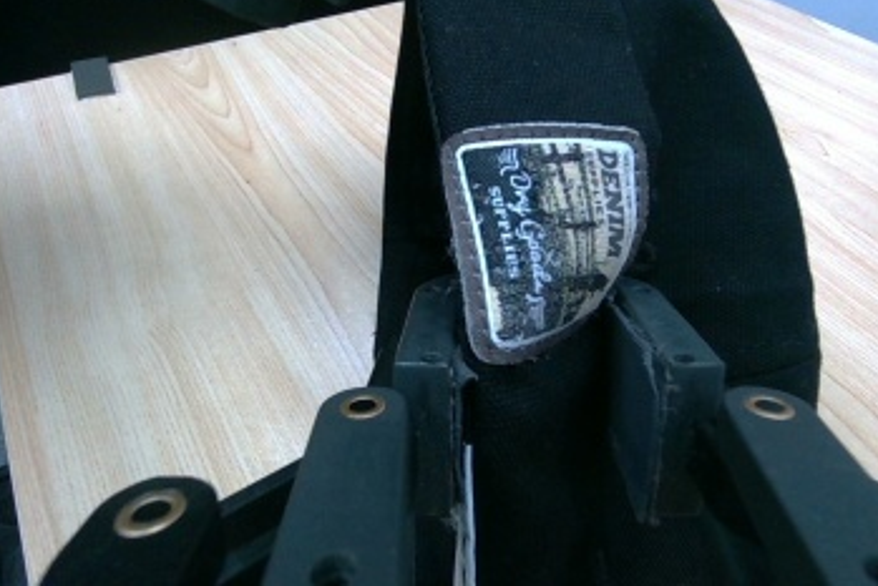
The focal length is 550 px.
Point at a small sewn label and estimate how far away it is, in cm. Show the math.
Location: (547, 182)
Edges: (541, 125), (560, 337)
Size in pixels = √((560 − 541)² + (337 − 125)²) = 213 px
Actual size ≈ 3.4 cm
Distance = focal length × actual size ÷ size in pixels = 550 × 3.4 ÷ 213 = 8.8 cm
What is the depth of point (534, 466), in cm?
9.2
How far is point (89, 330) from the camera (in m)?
0.21
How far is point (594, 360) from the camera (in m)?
0.10
